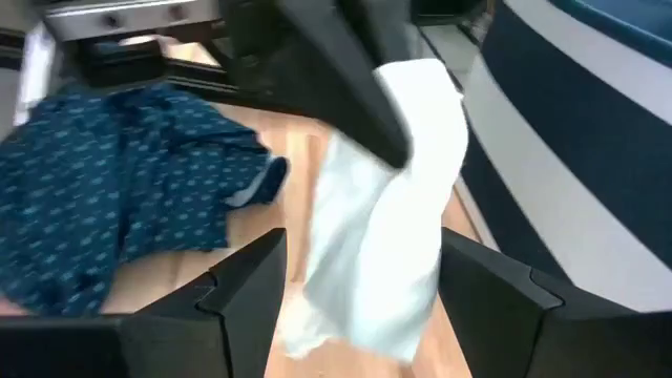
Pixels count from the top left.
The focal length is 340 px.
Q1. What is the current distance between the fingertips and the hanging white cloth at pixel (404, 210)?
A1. 1 in

